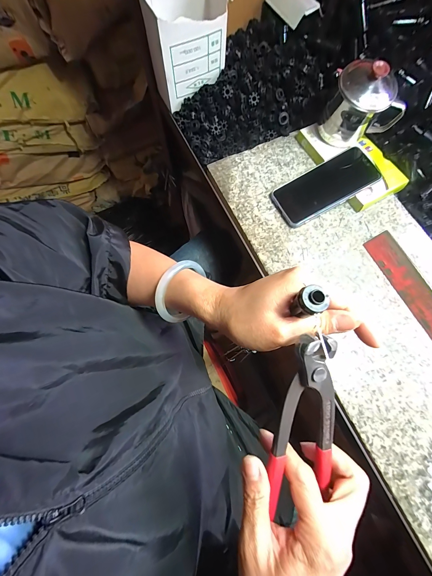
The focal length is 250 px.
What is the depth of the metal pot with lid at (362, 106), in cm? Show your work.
Opposite edges: (317, 125), (398, 88)
True size across the line of sight ≈ 13.6 cm
Size in pixels = sqrt((398 - 317)^2 + (125 - 88)^2) = 89 px
Depth = focal length * true size / size in pixels = 250 * 13.6 / 89 = 38.2 cm
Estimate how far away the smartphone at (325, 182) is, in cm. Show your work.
Opposite edges: (280, 212), (371, 161)
True size across the line of sight ≈ 16.6 cm
Size in pixels = sqrt((371 - 280)^2 + (212 - 161)^2) = 104 px
Depth = focal length * true size / size in pixels = 250 * 16.6 / 104 = 39.9 cm
